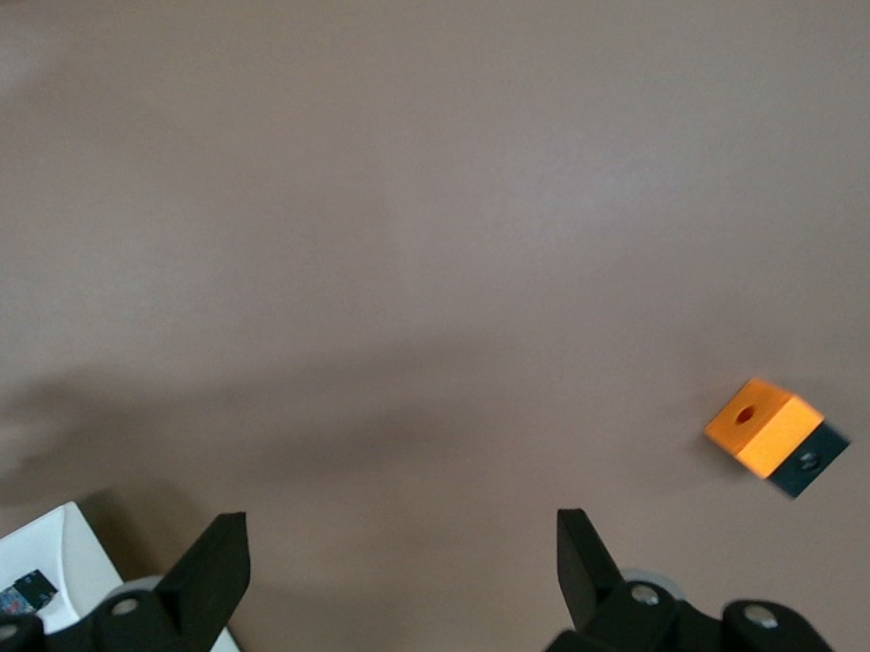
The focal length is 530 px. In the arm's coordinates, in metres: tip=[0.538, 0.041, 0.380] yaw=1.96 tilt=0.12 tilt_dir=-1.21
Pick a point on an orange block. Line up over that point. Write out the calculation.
Orange block: at (766, 421)
Where the gripper would land: (469, 344)
Gap right in the picture ≈ 0.261 m
Gap up in the picture ≈ -0.056 m
Picture right, in the arm's axes = (cos(yaw), sin(yaw)) = (cos(1.96), sin(1.96)) = (-0.379, 0.925)
Picture up, in the arm's axes = (-sin(yaw), cos(yaw)) = (-0.925, -0.379)
Move = gap right * picture right + gap up * picture up = 0.261 * (-0.379, 0.925) + (-0.056) * (-0.925, -0.379) = (-0.047, 0.263) m
Goal = tip + move = (0.538, 0.041) + (-0.047, 0.263) = (0.491, 0.304) m
Length of the move = sqrt((-0.047)^2 + 0.263^2) = 0.267 m
Lined up to begin with (within 0.02 m)? 0.267 >= 0.02, so no
